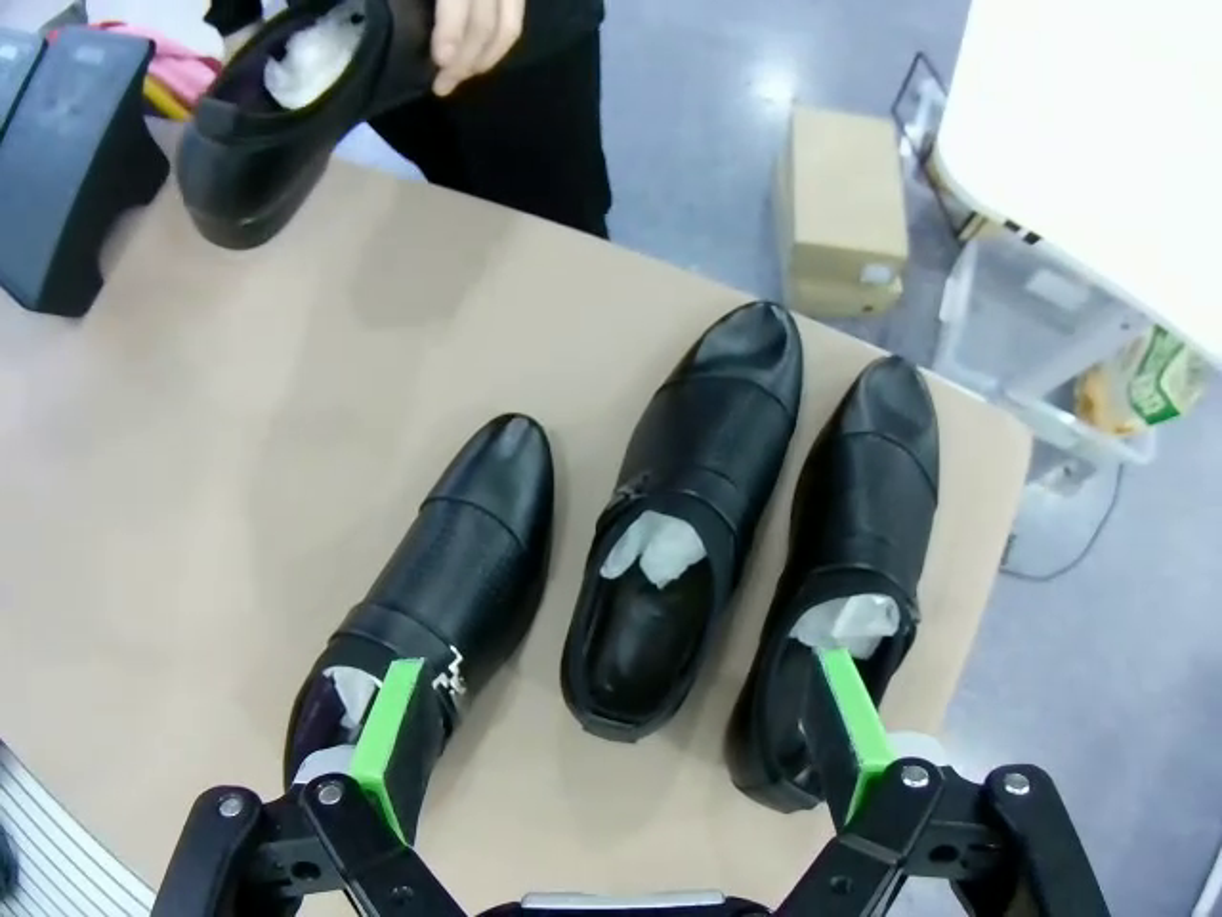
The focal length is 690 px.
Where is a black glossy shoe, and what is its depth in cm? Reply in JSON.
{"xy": [451, 602], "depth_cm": 35.6}
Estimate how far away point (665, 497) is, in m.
0.33
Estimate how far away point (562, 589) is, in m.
0.42
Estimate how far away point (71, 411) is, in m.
0.47
